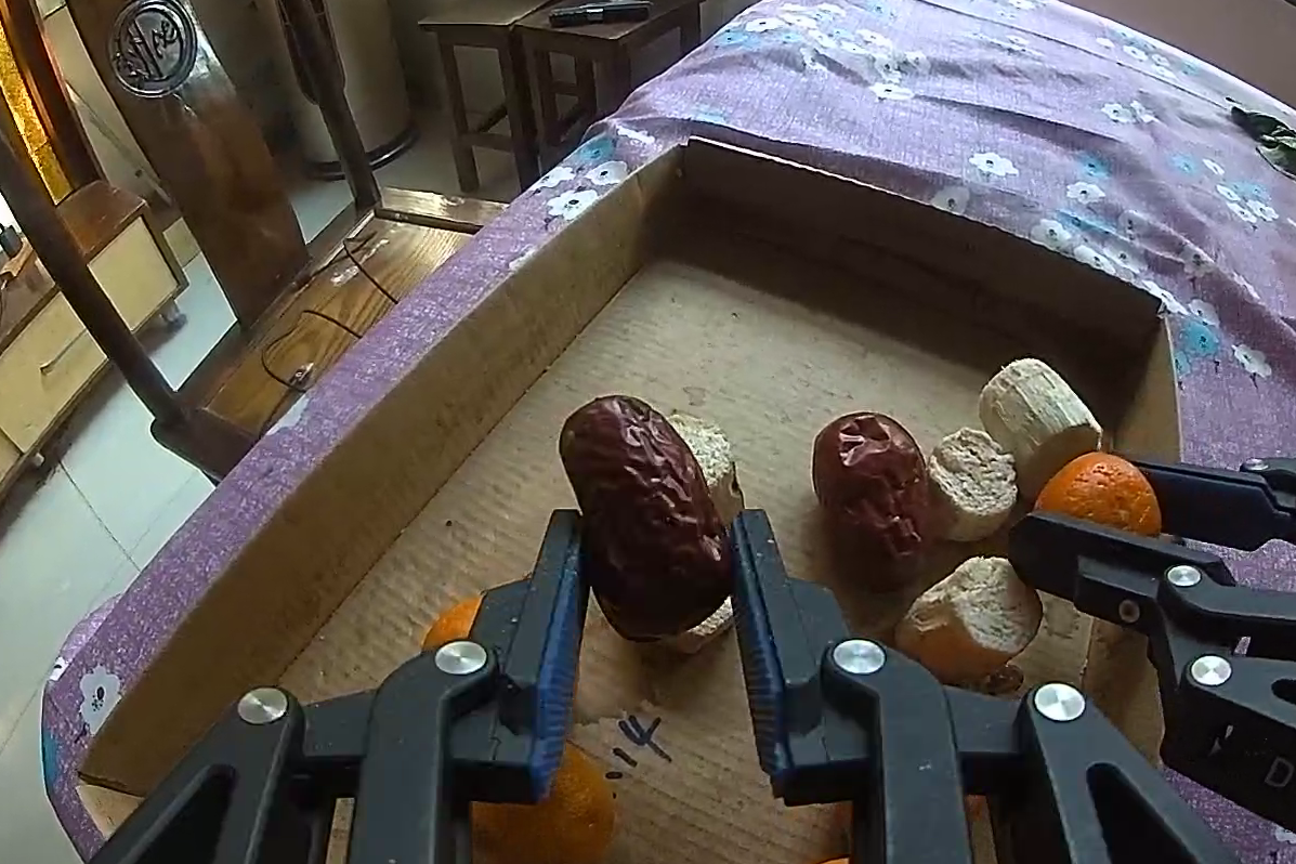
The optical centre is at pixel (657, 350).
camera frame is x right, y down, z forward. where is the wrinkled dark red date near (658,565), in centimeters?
(0.0, 3.4, 10.5)
